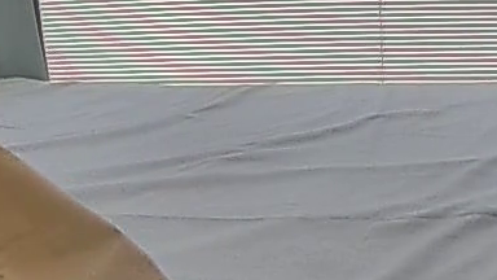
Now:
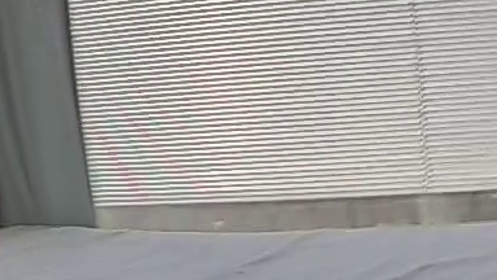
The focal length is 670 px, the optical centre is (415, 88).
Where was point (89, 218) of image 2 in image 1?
[40, 71]
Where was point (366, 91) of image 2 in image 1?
out of view
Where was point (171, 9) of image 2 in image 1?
out of view
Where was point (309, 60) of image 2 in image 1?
out of view
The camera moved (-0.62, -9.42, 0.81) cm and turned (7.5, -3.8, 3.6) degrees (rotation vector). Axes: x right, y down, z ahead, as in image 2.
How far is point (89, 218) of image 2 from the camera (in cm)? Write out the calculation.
Match in image 1: (40, 71)
Lens distortion: too large to triangulate
Depth by eye ≈ 156.7 cm
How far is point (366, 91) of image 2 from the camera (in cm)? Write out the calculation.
Match in image 1: out of view, so can't triangulate
Depth by eye ≈ 160.9 cm
